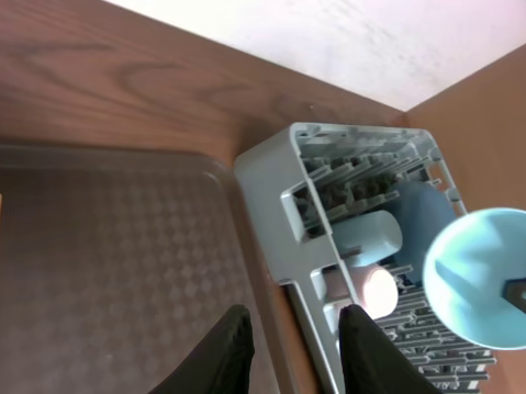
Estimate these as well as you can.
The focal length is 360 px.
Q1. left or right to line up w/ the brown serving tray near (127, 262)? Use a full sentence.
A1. Compared with the jaws, the brown serving tray near (127, 262) is off to the left.

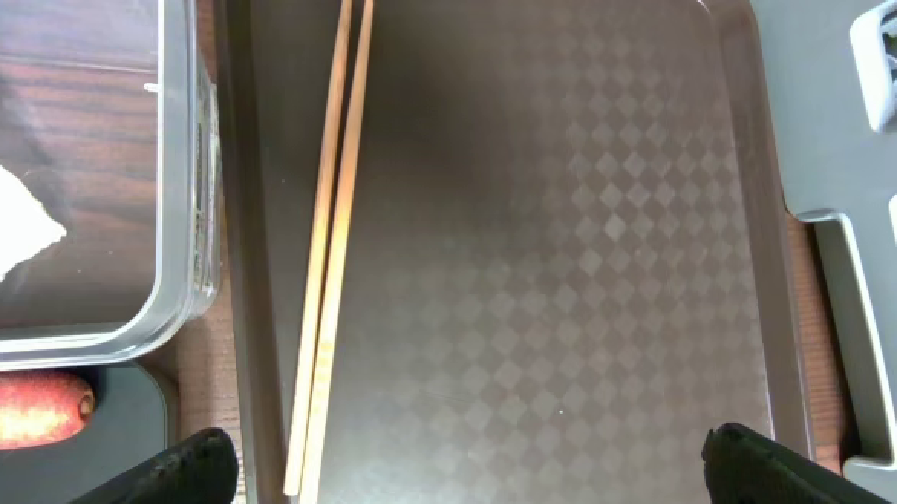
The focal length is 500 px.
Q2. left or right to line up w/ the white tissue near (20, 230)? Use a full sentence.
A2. Compared with the jaws, the white tissue near (20, 230) is off to the left.

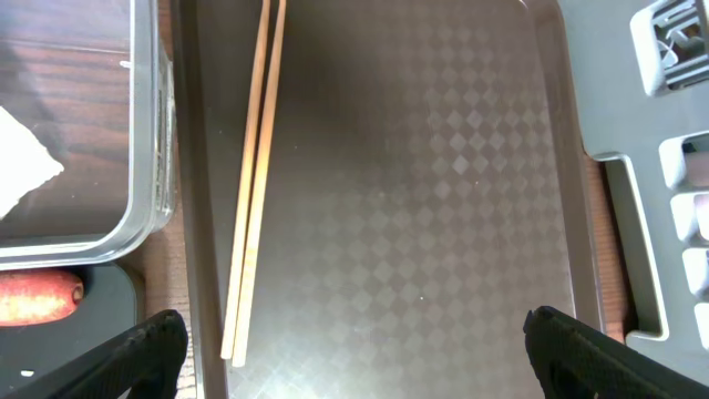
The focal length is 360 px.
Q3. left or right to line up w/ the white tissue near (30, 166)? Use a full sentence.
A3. Compared with the jaws, the white tissue near (30, 166) is off to the left.

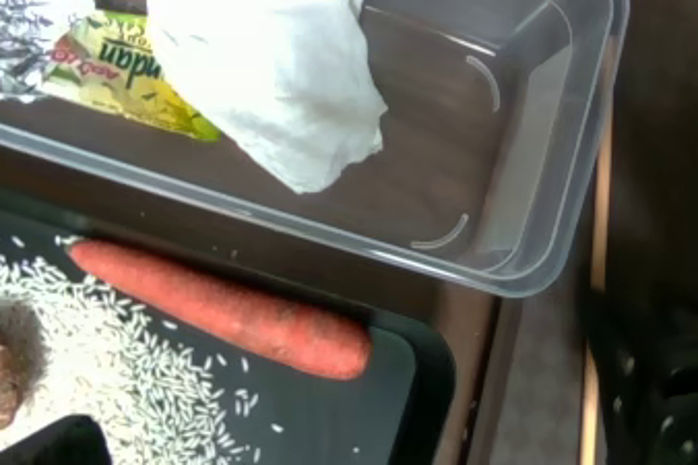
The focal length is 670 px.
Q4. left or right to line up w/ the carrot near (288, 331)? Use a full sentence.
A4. Compared with the jaws, the carrot near (288, 331) is off to the left.

